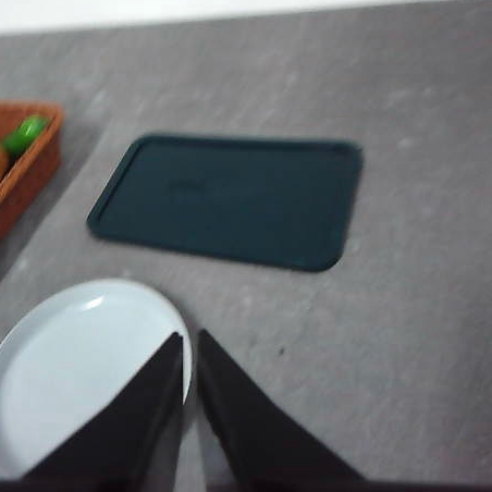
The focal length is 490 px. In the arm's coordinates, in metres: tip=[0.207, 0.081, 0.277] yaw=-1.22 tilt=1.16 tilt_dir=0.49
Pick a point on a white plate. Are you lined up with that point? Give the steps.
White plate: pixel (75, 378)
Going straight down, the gripper lands: below the picture
Gap right in the picture ≈ -0.175 m
Gap up in the picture ≈ 0.133 m
Picture right, in the arm's axes = (cos(yaw), sin(yaw)) = (cos(-1.22), sin(-1.22)) = (0.344, -0.939)
Picture up, in the arm's axes = (-sin(yaw), cos(yaw)) = (0.939, 0.344)
Move = gap right × picture right + gap up × picture up = -0.175 × (0.344, -0.939) + 0.133 × (0.939, 0.344) = (0.065, 0.210) m
New position = tip + move = (0.207, 0.081) + (0.065, 0.210) = (0.272, 0.291) m
Distance to move = √(0.065² + 0.210²) = 0.220 m
Lined up (within 0.02 m)? 0.220 ≥ 0.02, so no
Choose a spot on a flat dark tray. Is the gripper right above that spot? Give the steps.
Flat dark tray: pixel (233, 198)
Going straight down, the gripper lands: below the picture
Gap right in the picture ≈ -0.025 m
Gap up in the picture ≈ 0.305 m
Picture right, in the arm's axes = (cos(yaw), sin(yaw)) = (cos(-1.22), sin(-1.22)) = (0.344, -0.939)
Picture up, in the arm's axes = (-sin(yaw), cos(yaw)) = (0.939, 0.344)
Move = gap right × picture right + gap up × picture up = -0.025 × (0.344, -0.939) + 0.305 × (0.939, 0.344) = (0.278, 0.128) m
New position = tip + move = (0.207, 0.081) + (0.278, 0.128) = (0.485, 0.209) m
Distance to move = √(0.278² + 0.128²) = 0.306 m
Lined up (within 0.02 m)? 0.306 ≥ 0.02, so no
